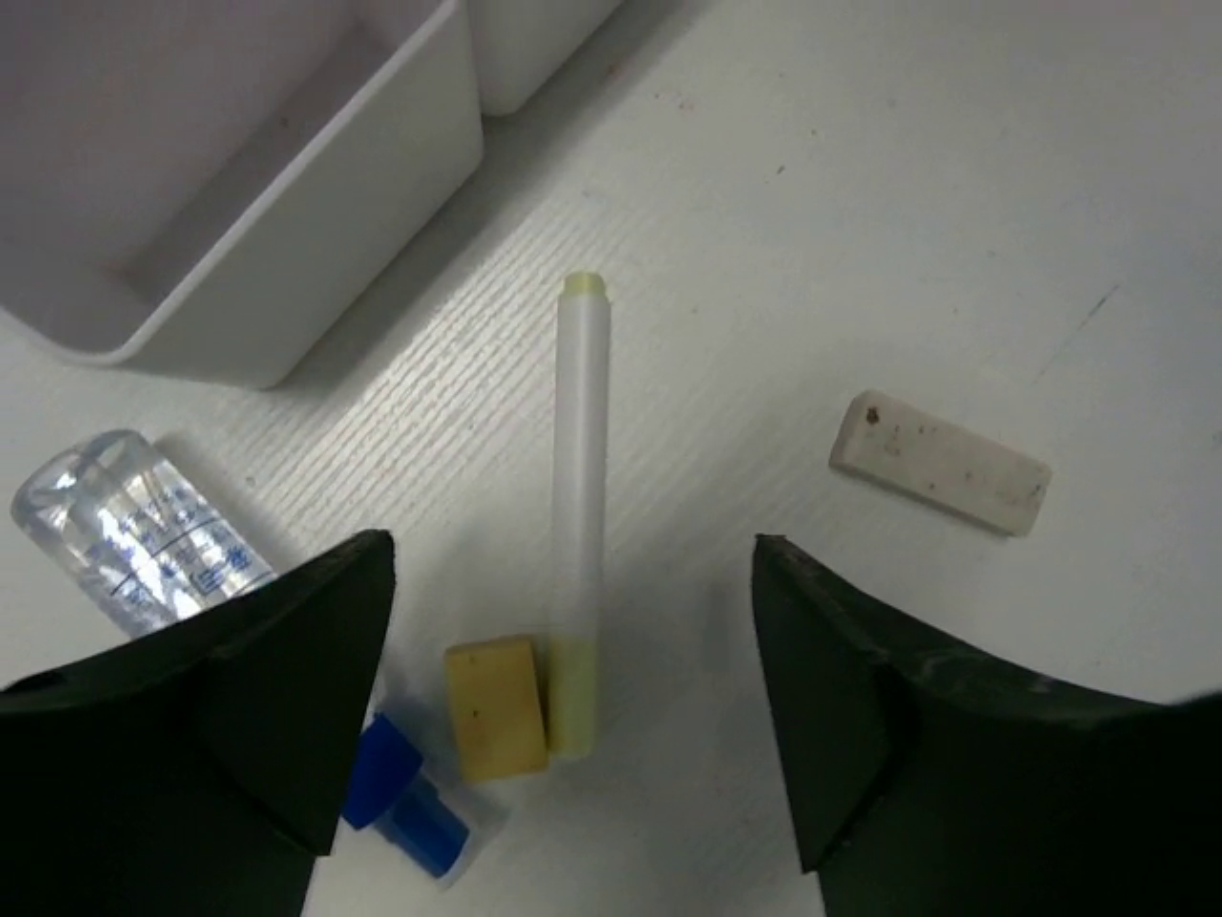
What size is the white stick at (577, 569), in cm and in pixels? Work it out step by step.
Actual size ≈ 12.3 cm
Edges: (572, 757), (585, 274)
Size in the image = sqrt((585 - 572)^2 + (757 - 274)^2) = 483 px
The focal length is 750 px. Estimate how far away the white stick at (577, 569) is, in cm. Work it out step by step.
Depth = focal length * actual size / size in the image = 750 * 12.3 / 483 = 19.1 cm
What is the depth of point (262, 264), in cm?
13.6
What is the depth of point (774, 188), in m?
0.201
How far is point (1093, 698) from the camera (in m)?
0.071
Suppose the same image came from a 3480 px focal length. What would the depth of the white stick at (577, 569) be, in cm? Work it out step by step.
Depth = focal length * actual size / size in the image = 3480 * 12.3 / 483 = 88.6 cm
